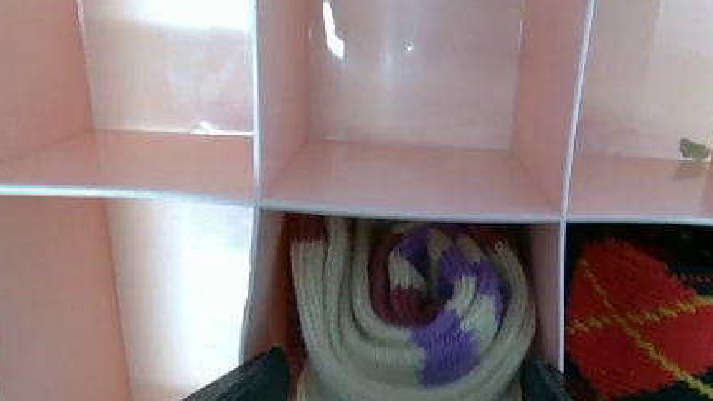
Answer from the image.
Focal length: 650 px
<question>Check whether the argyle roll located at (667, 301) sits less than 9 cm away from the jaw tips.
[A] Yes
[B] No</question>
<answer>[A]</answer>
